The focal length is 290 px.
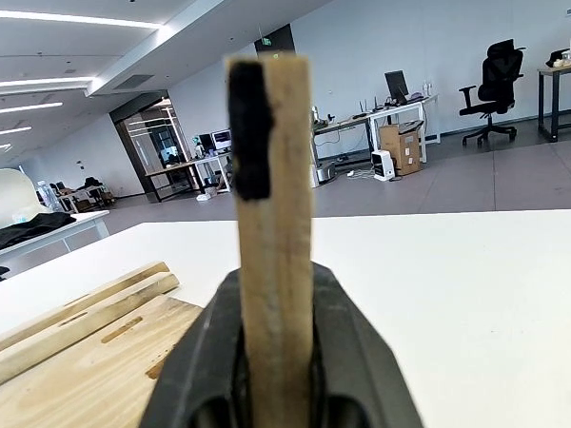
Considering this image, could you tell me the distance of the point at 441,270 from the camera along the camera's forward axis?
0.289 meters

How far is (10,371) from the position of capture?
25.7 centimetres

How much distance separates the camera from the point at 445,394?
169 mm

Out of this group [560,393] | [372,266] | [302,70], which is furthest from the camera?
[372,266]

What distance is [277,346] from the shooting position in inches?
2.25

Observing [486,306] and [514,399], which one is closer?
[514,399]

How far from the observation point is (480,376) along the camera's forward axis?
0.174 m

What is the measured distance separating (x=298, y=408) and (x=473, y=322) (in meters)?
0.217

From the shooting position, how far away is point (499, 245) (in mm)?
301

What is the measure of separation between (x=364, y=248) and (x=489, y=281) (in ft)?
0.478

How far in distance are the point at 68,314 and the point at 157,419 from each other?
1.205 ft

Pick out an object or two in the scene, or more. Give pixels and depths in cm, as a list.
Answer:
- short wooden crossbar (273, 223): 5.6 cm

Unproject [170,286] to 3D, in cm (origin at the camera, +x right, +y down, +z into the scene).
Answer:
(-15.3, 9.8, 38.2)

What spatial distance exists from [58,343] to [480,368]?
36.8 centimetres

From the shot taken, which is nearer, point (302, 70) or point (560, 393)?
point (302, 70)

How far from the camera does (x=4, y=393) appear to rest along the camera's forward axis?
0.236 m

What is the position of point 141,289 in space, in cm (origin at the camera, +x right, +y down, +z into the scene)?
(-17.6, 9.3, 34.9)

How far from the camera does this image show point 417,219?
416 millimetres
